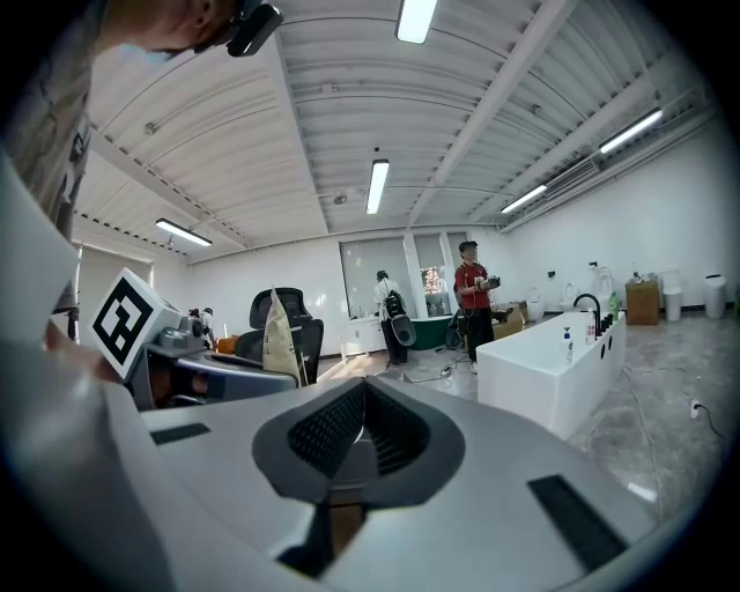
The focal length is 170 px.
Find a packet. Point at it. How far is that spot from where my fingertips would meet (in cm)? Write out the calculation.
Where the fingertips would meet: at (358, 375), depth ~ 10.7 cm
Packet: at (278, 334), depth ~ 15.7 cm
Ahead = object depth - fingertip depth = 15.7 - 10.7 = 5.0 cm
Right of the fingertips ~ -8.2 cm
Down from the fingertips ~ -1.3 cm
Distance = sqrt(ahead**2 + right**2 + down**2) = sqrt(5.0**2 + (-8.2)**2 + (-1.3)**2) = 9.7 cm
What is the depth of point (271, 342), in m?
0.151
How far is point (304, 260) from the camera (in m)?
3.670
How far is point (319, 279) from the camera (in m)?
3.679
